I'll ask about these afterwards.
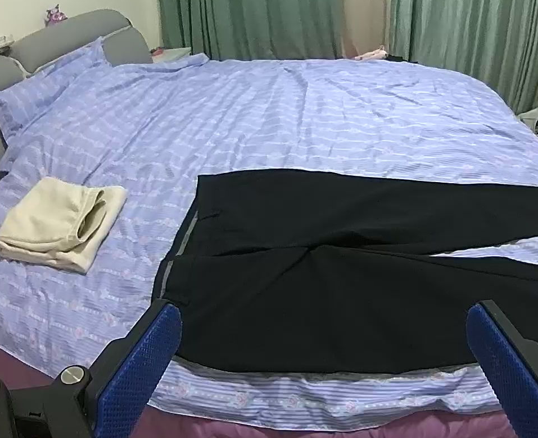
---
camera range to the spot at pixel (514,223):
0.63 metres
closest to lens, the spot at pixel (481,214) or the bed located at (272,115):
the spot at pixel (481,214)
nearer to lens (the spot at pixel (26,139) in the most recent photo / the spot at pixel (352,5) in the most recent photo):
the spot at pixel (26,139) in the most recent photo
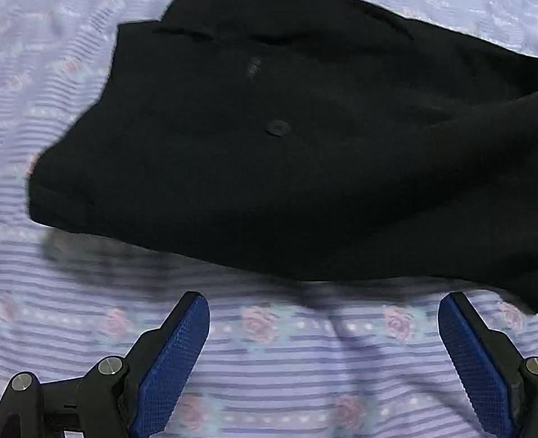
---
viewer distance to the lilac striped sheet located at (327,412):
0.17 metres
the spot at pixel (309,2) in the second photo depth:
0.28 metres
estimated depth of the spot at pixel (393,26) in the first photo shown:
2.03 metres
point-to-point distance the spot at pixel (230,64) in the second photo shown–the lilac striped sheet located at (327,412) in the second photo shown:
0.24 metres
